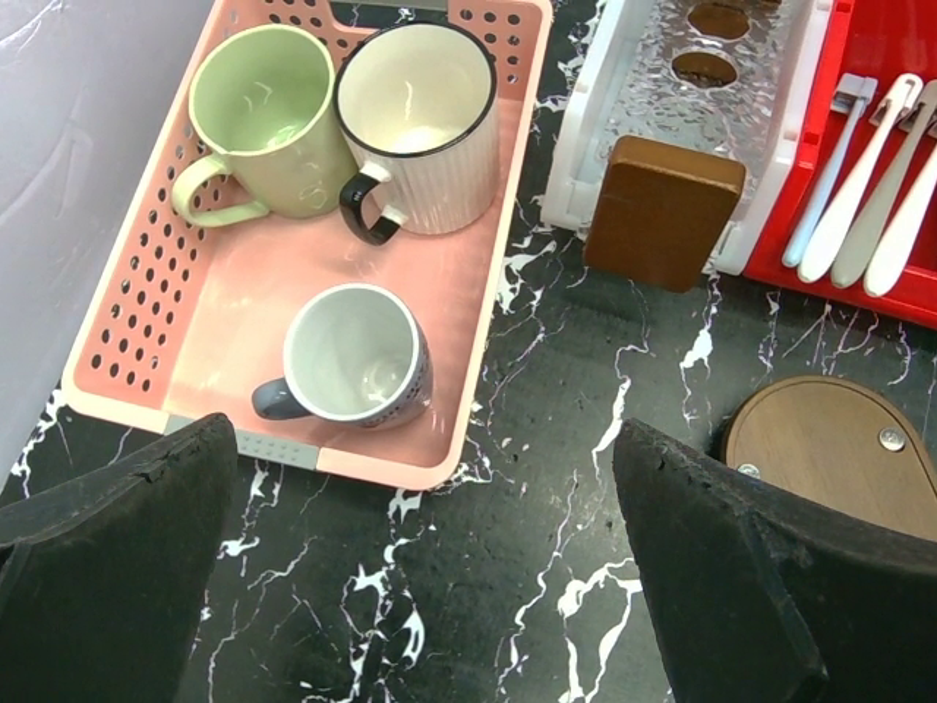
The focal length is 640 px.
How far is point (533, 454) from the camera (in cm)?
36.7
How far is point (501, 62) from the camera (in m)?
0.402
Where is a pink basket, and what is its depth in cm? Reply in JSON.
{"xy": [201, 293], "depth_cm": 41.8}
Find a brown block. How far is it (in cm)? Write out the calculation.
Pixel: (671, 189)
Edge pixels: (599, 197), (721, 231)
Size in the image = sqrt((721 - 599)^2 + (231 - 197)^2) = 127 px
Actual size ≈ 5.9 cm
Depth = focal length * actual size / size in the image = 640 * 5.9 / 127 = 29.7 cm
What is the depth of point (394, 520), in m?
0.364
